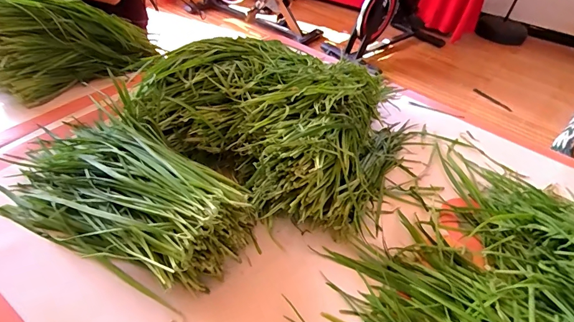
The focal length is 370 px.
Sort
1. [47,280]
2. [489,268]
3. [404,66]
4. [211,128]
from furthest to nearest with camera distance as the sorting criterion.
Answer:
[404,66] > [211,128] > [489,268] > [47,280]

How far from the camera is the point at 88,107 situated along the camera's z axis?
608mm

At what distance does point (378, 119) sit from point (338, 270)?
1.149 ft

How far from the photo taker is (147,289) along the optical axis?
1.310 feet

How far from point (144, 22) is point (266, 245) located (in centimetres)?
93.9

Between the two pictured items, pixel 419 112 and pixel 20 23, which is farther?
pixel 419 112

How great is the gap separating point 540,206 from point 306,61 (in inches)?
16.52

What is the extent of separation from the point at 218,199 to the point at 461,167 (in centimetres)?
43.0

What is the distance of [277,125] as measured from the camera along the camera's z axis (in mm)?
477

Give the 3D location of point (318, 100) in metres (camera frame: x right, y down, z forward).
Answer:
(0.046, -0.090, 0.543)

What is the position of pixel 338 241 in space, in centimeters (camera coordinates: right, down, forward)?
(6.8, 10.5, 47.4)

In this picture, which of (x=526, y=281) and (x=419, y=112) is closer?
(x=526, y=281)

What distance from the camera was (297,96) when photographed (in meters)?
0.520

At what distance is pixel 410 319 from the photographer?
0.400 m

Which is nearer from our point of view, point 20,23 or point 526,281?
point 526,281

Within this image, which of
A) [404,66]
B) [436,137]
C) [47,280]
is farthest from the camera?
[404,66]

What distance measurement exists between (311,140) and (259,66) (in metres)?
0.185

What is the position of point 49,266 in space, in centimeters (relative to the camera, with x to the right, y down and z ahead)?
(-26.5, 11.8, 40.0)

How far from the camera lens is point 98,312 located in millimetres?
375

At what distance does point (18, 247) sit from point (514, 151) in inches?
30.92

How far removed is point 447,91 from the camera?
2194 millimetres

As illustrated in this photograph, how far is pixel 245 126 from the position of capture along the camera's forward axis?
1.634ft

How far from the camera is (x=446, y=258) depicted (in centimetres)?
47.0
